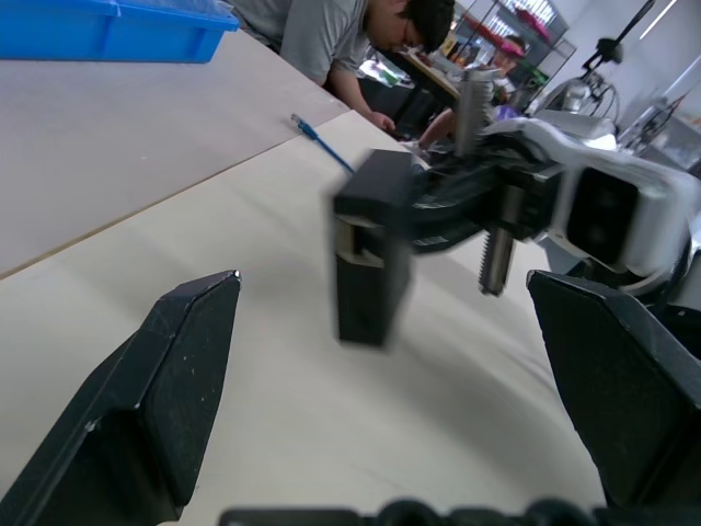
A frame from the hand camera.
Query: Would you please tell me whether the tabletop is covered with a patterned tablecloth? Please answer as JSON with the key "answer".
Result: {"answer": "no"}
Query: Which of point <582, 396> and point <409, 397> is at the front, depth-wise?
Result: Point <582, 396>.
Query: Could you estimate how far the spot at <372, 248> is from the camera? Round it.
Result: About 13 cm.
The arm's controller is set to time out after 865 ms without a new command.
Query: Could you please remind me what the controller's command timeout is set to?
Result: 865 ms
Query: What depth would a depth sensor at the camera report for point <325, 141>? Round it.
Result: About 54 cm.
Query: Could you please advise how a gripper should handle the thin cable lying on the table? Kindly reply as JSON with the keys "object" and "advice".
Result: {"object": "cable", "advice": "Grip it gently, avoid pinching or sharply bending it, and lift slowly in case the other end is attached to something."}
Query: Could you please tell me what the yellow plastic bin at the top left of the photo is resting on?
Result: The plastic bin at the top left is actually blue, and it is resting on the light-coloured tabletop.
